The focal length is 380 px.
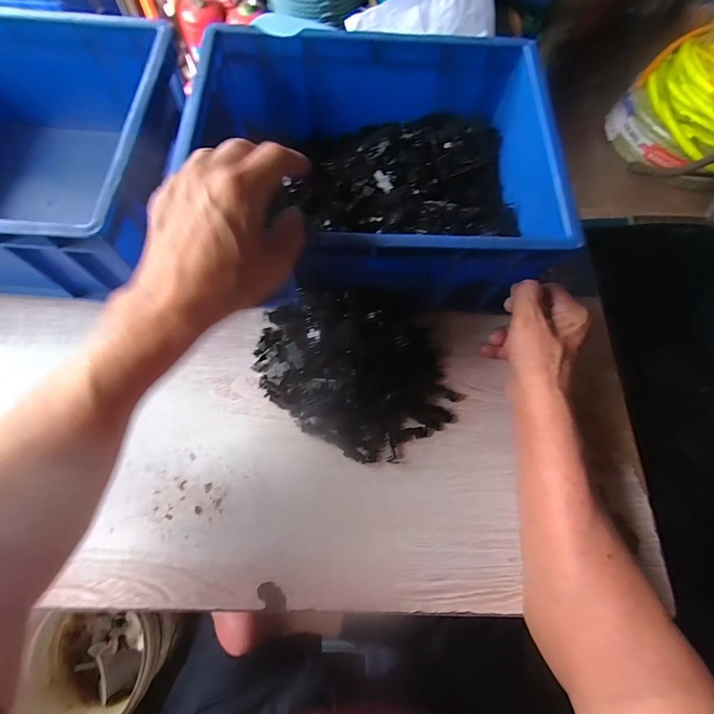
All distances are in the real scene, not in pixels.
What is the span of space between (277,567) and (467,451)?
0.662ft

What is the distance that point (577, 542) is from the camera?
10.97 inches

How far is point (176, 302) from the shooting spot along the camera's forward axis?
0.714 ft

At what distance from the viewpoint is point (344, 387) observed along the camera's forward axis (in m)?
0.351

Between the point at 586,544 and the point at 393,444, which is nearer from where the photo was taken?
the point at 586,544

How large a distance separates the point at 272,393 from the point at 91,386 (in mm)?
179

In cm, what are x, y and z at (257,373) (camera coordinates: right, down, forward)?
(-10.1, 1.7, 38.6)

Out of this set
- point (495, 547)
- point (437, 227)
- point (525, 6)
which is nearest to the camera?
point (495, 547)

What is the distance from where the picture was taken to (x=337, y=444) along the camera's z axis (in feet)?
1.193

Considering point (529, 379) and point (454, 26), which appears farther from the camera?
point (454, 26)

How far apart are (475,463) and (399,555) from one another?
4.33 inches

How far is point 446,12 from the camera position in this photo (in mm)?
1000

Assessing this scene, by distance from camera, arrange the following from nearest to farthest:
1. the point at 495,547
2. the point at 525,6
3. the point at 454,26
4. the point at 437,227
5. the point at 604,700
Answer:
1. the point at 604,700
2. the point at 495,547
3. the point at 437,227
4. the point at 454,26
5. the point at 525,6

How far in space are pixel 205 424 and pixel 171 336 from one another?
0.580ft

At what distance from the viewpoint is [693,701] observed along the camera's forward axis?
0.754ft

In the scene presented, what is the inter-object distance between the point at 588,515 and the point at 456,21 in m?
1.244

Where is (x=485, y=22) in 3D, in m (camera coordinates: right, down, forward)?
(0.357, -0.933, 1.059)

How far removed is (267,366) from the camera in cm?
38.4

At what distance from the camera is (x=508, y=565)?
33.5cm

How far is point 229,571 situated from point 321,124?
1.653 ft

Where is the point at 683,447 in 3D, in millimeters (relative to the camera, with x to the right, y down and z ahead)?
(499, 139, 581)

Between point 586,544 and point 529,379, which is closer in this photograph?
point 586,544

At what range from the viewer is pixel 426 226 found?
39.1cm
